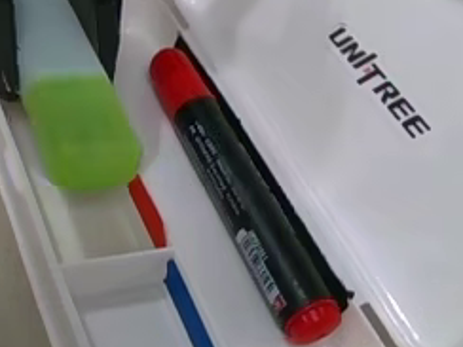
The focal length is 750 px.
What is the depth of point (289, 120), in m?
0.257
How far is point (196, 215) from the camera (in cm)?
24.6
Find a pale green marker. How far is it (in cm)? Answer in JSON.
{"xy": [86, 141], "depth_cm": 22.9}
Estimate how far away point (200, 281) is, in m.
0.227
